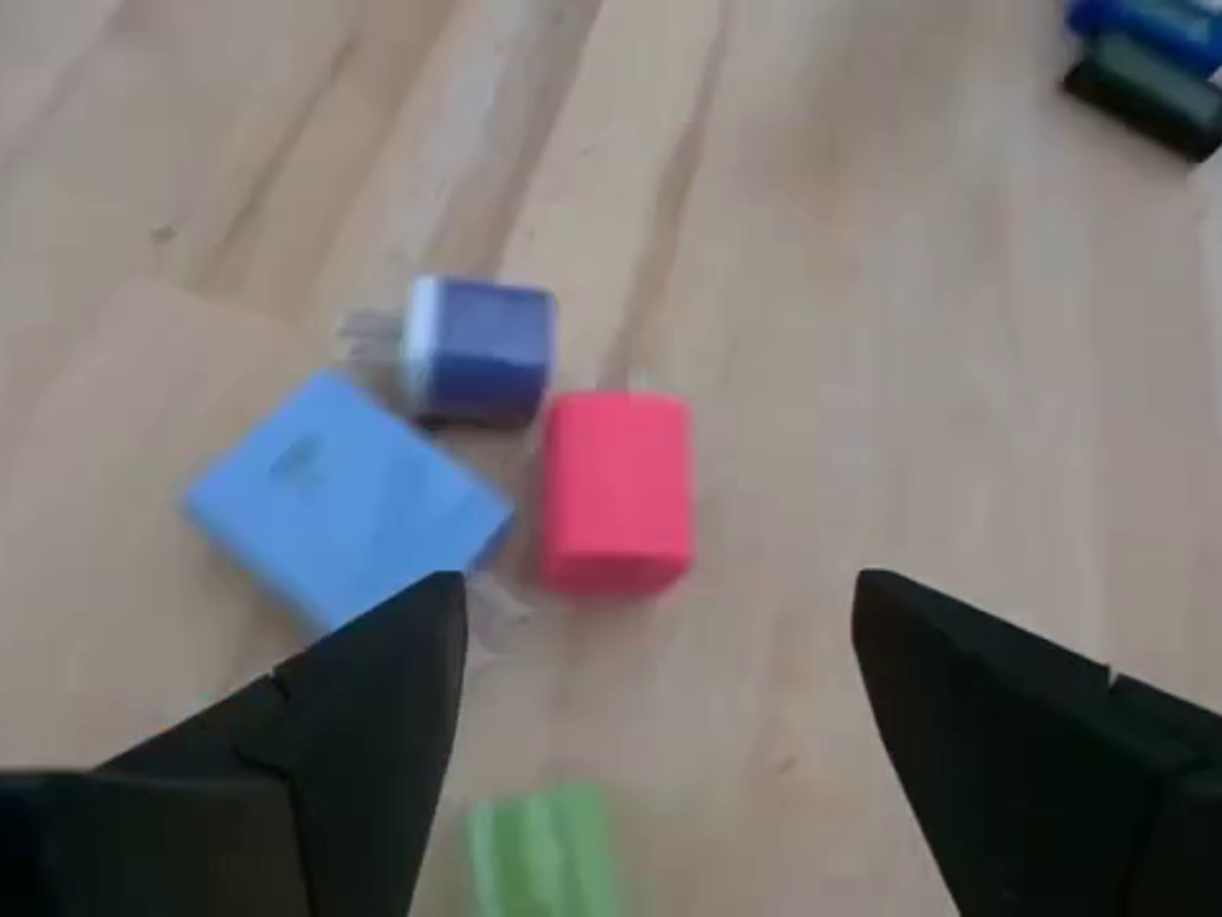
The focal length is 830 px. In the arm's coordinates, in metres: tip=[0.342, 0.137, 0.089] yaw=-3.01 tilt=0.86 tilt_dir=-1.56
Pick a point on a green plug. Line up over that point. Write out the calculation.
Green plug: pixel (538, 836)
Going straight down, the gripper lands at: (573, 726)
Gap right in the picture ≈ -0.010 m
Gap up in the picture ≈ -0.025 m
Picture right, in the arm's axes = (cos(yaw), sin(yaw)) = (cos(-3.01), sin(-3.01)) = (-0.991, -0.131)
Picture up, in the arm's axes = (-sin(yaw), cos(yaw)) = (0.131, -0.991)
Move = gap right · picture right + gap up · picture up = -0.010 · (-0.991, -0.131) + (-0.025) · (0.131, -0.991) = (0.007, 0.026) m
Target = tip + move = (0.342, 0.137) + (0.007, 0.026) = (0.349, 0.163) m
Distance to move = √(0.007² + 0.026²) = 0.027 m
Lined up to begin with (within 0.02 m)? 0.027 ≥ 0.02, so no
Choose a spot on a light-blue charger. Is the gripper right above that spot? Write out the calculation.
Light-blue charger: pixel (347, 510)
Going straight down, the gripper lands at: (573, 726)
Gap right in the picture ≈ -0.052 m
Gap up in the picture ≈ 0.037 m
Picture right, in the arm's axes = (cos(yaw), sin(yaw)) = (cos(-3.01), sin(-3.01)) = (-0.991, -0.131)
Picture up, in the arm's axes = (-sin(yaw), cos(yaw)) = (0.131, -0.991)
Move = gap right · picture right + gap up · picture up = -0.052 · (-0.991, -0.131) + 0.037 · (0.131, -0.991) = (0.056, -0.030) m
Target = tip + move = (0.342, 0.137) + (0.056, -0.030) = (0.398, 0.107) m
Distance to move = √(0.056² + (-0.030)²) = 0.064 m
Lined up (within 0.02 m)? 0.064 ≥ 0.02, so no
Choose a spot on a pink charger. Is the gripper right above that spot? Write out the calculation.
Pink charger: pixel (617, 505)
Going straight down, the gripper lands at: (573, 726)
Gap right in the picture ≈ 0.005 m
Gap up in the picture ≈ 0.041 m
Picture right, in the arm's axes = (cos(yaw), sin(yaw)) = (cos(-3.01), sin(-3.01)) = (-0.991, -0.131)
Picture up, in the arm's axes = (-sin(yaw), cos(yaw)) = (0.131, -0.991)
Move = gap right · picture right + gap up · picture up = 0.005 · (-0.991, -0.131) + 0.041 · (0.131, -0.991) = (0.000, -0.041) m
Target = tip + move = (0.342, 0.137) + (0.000, -0.041) = (0.342, 0.096) m
Distance to move = √(0.000² + (-0.041)²) = 0.041 m
Lined up (within 0.02 m)? 0.041 ≥ 0.02, so no
